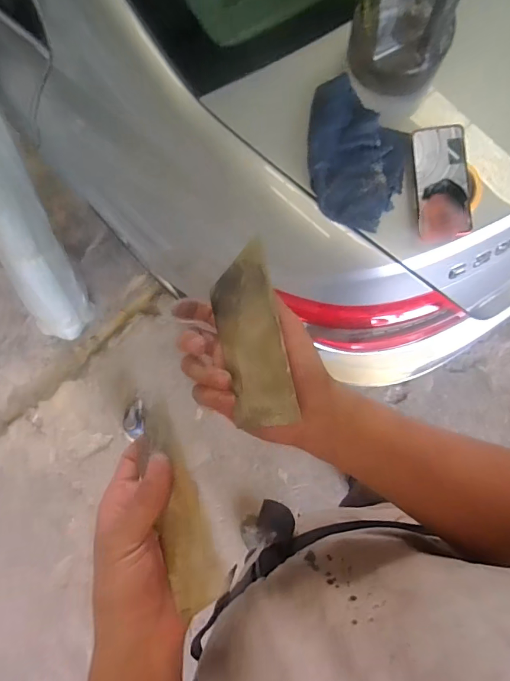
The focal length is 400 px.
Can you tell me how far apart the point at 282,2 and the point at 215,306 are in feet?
2.088

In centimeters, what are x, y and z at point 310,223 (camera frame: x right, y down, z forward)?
(10.4, -21.8, 75.3)

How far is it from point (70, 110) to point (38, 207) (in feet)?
1.358

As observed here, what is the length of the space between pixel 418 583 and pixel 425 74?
66.2cm

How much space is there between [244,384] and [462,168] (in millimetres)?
484

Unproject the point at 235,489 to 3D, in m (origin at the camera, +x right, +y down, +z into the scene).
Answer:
(-0.071, 0.547, 1.484)

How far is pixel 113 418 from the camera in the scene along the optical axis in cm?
157.1

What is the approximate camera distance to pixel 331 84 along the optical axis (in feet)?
2.013

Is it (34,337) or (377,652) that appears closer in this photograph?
(377,652)

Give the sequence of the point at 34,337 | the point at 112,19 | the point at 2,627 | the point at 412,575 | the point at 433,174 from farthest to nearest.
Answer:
the point at 34,337
the point at 2,627
the point at 112,19
the point at 433,174
the point at 412,575

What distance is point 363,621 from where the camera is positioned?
271 millimetres

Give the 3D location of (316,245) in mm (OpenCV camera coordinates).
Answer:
(117, -180, 766)

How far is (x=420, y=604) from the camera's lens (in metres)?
0.262

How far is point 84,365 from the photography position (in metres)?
1.682

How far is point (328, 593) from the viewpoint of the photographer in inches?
12.20

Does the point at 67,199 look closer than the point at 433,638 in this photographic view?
No

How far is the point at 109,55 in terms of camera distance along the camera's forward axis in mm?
735

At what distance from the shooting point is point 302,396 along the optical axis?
1.015 feet

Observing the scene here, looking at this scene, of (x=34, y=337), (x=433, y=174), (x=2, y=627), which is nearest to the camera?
(x=433, y=174)

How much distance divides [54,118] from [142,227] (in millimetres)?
299

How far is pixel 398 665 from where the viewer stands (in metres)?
0.225

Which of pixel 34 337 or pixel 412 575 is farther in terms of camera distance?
pixel 34 337

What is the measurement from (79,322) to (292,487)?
1.032 meters
